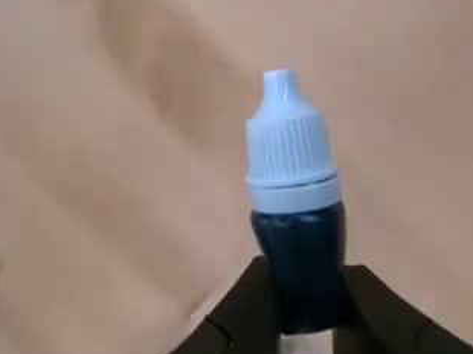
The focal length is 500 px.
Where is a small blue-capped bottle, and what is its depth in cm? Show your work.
Position in the image: (292, 170)
Edges: (282, 71), (311, 332)
Size in pixels = √((311 - 282)² + (332 - 71)²) = 263 px
True size ≈ 4.9 cm
Depth = focal length × true size / size in pixels = 500 × 4.9 / 263 = 9.3 cm
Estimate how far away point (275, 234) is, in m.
0.089
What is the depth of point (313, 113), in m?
0.090
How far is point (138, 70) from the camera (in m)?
0.247
